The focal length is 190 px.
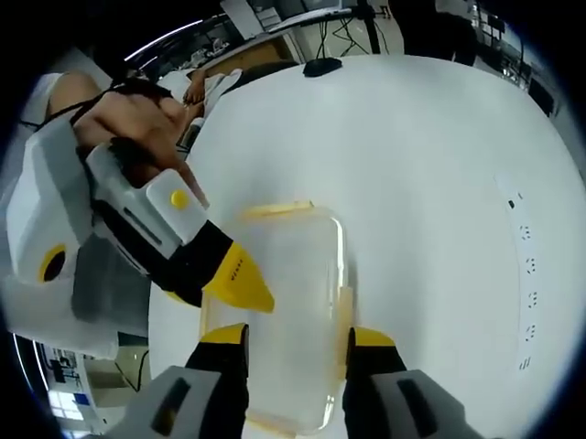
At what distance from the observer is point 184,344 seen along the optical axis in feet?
0.718

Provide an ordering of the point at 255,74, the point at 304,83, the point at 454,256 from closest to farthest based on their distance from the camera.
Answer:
the point at 454,256 → the point at 304,83 → the point at 255,74

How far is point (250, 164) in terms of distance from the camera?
29.0cm

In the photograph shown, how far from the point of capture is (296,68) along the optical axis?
398 millimetres

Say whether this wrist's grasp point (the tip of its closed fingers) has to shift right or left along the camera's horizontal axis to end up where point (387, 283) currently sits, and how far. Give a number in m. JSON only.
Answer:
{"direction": "right", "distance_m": 0.078}

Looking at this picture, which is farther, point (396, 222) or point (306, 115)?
point (306, 115)

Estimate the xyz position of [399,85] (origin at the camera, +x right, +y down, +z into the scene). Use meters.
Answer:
(0.206, -0.291, 0.250)

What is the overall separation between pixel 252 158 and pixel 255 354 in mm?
283

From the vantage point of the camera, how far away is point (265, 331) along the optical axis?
0.621ft

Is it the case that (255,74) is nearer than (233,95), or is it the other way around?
(233,95)

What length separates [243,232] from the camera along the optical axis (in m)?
0.245

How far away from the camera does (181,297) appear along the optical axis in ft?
0.433

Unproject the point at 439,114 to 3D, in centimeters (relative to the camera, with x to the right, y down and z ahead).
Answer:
(23.7, -19.4, 20.0)

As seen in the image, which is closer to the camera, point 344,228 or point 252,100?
point 344,228

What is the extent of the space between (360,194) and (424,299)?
0.435 feet

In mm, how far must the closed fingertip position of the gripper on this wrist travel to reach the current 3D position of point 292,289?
70

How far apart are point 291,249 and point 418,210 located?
0.486 feet

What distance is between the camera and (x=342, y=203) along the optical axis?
0.690 ft

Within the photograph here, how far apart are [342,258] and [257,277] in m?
0.108

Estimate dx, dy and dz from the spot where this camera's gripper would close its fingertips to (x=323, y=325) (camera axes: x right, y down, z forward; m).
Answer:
(0.017, 0.034, 0.045)

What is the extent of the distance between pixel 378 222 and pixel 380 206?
2.0 cm

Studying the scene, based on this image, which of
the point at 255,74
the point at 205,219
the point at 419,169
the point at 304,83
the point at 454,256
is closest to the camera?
the point at 205,219

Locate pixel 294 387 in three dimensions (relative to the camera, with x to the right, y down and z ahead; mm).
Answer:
(0, 162, 156)

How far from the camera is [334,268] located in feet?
0.620

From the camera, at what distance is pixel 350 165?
224 mm

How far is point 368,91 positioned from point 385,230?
27.7 cm

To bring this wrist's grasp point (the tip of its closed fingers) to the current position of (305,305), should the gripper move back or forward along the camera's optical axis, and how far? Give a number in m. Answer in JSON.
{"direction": "forward", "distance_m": 0.058}
